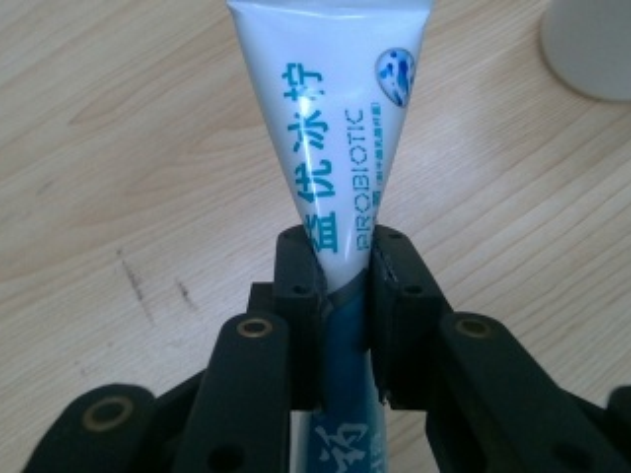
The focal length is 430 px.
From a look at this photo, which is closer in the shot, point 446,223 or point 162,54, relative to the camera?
point 446,223

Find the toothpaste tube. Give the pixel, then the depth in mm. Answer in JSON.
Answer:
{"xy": [332, 148], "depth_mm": 82}

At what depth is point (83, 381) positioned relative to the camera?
7.97 inches

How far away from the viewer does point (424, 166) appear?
0.711ft

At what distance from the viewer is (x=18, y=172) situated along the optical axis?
0.23 meters

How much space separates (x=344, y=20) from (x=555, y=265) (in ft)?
0.57

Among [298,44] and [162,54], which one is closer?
[298,44]

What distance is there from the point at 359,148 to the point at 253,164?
0.478 feet

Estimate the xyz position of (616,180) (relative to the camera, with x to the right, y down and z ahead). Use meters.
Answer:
(0.144, -0.027, 0.211)

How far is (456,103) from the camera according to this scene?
22.3 centimetres

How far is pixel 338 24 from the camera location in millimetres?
77

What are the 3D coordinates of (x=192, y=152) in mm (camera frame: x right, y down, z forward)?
(-66, -44, 224)

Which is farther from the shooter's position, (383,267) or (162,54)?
(162,54)

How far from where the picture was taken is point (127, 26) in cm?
24.2

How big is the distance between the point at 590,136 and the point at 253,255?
0.18 meters

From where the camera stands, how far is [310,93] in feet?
0.26

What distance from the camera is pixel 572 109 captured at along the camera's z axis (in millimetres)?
219

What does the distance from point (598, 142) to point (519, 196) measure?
48mm
